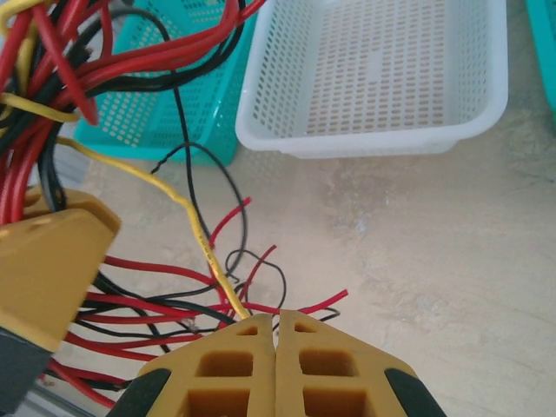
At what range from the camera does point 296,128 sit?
0.47 m

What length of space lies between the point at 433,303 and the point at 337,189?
168 millimetres

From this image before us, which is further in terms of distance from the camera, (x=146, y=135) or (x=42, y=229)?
(x=146, y=135)

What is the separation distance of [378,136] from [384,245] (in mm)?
131

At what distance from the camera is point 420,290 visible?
35.4 cm

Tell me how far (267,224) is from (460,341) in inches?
9.92

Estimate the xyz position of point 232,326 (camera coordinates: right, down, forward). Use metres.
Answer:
(-0.010, 0.029, 0.082)

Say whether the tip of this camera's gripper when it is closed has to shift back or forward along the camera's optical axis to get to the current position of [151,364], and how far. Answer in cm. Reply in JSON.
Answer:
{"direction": "back", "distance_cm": 2.8}

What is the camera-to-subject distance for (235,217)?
478mm

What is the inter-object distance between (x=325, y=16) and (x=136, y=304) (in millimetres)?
531

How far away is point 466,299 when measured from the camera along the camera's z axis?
335 mm

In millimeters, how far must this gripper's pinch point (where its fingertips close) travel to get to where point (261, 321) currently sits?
11

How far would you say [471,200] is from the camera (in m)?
0.36

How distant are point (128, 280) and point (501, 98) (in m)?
0.52

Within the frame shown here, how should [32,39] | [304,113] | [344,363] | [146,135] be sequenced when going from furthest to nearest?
[146,135]
[304,113]
[32,39]
[344,363]

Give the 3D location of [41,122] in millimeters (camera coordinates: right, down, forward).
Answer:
(-72, -25, 104)

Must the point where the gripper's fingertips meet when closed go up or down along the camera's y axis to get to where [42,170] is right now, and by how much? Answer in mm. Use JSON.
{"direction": "up", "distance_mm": 45}

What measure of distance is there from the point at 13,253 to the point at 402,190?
37.5 centimetres

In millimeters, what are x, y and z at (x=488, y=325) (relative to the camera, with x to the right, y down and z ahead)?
(201, 112, 321)

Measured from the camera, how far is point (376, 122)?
43.3 centimetres

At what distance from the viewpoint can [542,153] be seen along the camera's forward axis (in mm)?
351

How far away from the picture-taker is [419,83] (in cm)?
42.7

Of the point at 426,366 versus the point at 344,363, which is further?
the point at 426,366

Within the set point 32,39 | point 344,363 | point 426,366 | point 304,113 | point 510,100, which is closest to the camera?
point 344,363

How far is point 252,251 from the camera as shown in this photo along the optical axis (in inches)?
17.70

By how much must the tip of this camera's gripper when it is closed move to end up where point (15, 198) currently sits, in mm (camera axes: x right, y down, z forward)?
(-83, -36, 13)

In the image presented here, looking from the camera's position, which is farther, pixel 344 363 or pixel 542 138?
pixel 542 138
